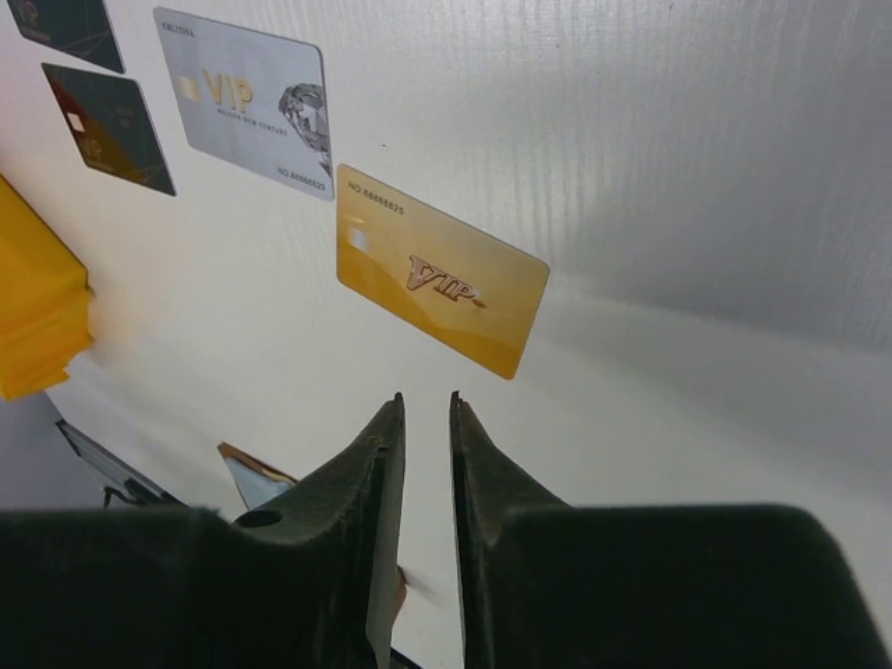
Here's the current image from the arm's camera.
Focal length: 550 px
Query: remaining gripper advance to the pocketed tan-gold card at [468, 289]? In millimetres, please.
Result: around 55 millimetres
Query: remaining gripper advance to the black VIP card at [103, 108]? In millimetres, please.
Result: around 175 millimetres
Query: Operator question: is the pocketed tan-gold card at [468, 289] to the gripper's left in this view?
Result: no
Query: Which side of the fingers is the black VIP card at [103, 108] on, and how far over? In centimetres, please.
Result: left 16.1 centimetres
